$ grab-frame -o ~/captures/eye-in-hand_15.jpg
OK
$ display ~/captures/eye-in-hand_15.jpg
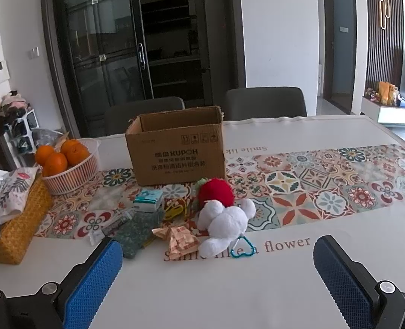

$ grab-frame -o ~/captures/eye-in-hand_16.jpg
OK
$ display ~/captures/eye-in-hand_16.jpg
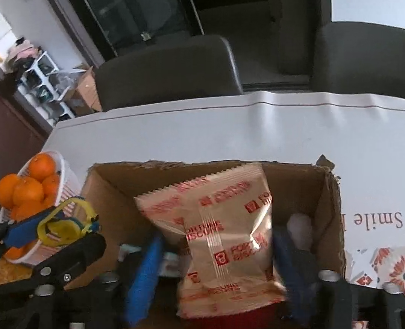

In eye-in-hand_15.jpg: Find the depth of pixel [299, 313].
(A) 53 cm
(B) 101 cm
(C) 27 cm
(C)
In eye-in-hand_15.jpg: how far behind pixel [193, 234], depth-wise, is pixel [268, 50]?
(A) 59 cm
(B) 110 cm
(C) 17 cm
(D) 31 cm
(B)
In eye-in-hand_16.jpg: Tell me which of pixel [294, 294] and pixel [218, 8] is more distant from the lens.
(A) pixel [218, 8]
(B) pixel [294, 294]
(A)
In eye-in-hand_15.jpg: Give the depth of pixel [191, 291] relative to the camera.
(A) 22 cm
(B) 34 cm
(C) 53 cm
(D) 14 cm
(B)
